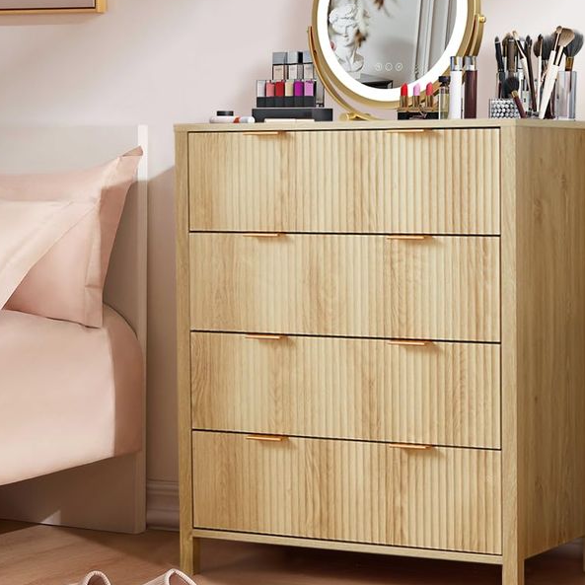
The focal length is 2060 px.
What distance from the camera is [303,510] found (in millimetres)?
4244

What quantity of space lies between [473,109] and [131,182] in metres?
1.07

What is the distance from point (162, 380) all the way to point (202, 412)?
30.9 inches

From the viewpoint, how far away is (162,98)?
16.8ft

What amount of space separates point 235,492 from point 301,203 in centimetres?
63

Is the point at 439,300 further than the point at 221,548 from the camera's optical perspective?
No

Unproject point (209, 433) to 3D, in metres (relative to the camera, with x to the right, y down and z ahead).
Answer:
(-0.18, 0.30, 4.37)

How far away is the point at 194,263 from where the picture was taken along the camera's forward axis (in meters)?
4.36

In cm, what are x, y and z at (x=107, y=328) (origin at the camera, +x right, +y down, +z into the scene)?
(-44, 8, 487)

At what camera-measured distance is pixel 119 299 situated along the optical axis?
16.7 feet

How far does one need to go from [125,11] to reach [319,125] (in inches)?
47.2

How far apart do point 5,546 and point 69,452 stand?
42 centimetres

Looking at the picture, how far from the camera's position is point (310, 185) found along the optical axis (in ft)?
13.7

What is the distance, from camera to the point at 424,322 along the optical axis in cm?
406

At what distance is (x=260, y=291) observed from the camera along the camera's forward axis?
14.0 ft

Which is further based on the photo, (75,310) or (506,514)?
(75,310)

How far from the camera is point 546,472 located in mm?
4167

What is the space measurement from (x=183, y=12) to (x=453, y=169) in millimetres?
1326

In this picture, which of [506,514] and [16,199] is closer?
[506,514]

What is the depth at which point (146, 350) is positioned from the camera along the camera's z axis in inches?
202

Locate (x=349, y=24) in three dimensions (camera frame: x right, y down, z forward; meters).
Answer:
(0.13, -0.61, 4.71)
